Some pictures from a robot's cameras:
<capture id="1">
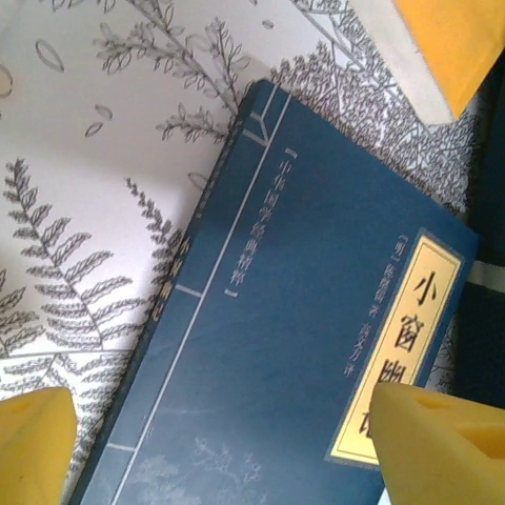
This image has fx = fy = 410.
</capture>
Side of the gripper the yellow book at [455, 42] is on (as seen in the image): right
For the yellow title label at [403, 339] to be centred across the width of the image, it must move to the left.
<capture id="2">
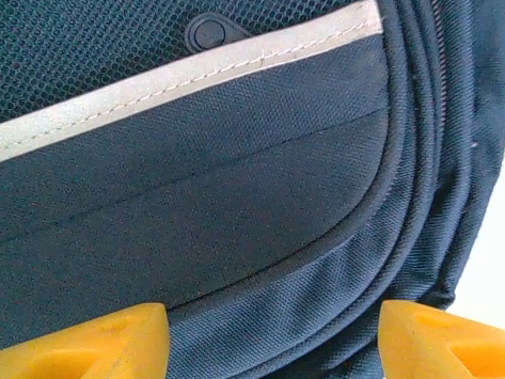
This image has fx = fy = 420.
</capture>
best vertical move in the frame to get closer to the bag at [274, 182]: up
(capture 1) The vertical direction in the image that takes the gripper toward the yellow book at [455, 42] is up.
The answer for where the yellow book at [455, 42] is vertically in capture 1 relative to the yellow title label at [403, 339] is up.
